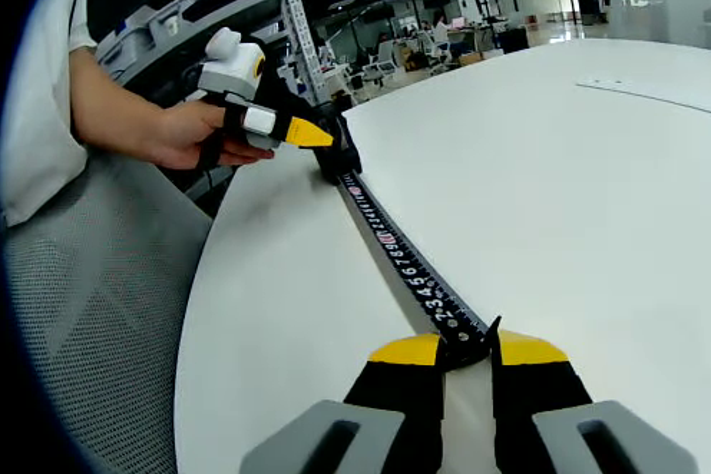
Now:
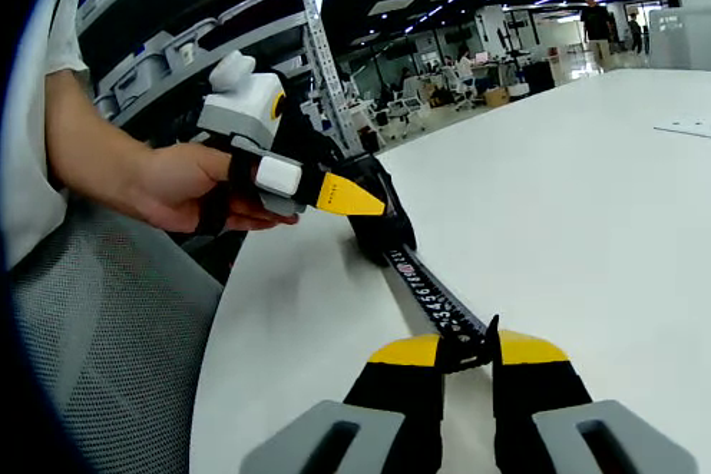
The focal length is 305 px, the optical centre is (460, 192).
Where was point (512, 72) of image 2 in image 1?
[488, 38]
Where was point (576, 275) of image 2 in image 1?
[467, 180]
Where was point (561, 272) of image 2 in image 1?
[457, 179]
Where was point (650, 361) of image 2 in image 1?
[501, 230]
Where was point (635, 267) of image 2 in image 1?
[512, 175]
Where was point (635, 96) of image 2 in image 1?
[579, 61]
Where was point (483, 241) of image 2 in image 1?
[410, 163]
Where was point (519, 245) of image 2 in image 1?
[434, 164]
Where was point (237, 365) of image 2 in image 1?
[224, 264]
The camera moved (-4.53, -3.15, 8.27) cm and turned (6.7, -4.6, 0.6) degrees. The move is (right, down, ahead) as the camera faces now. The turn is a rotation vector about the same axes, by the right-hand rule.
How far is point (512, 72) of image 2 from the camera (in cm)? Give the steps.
Same point in image 1: (488, 38)
Lens distortion: too large to triangulate
Depth by eye ~ 473.4 cm
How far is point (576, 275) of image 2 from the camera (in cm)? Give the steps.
Same point in image 1: (467, 180)
Lens distortion: too large to triangulate
Depth by eye ~ 17.5 cm
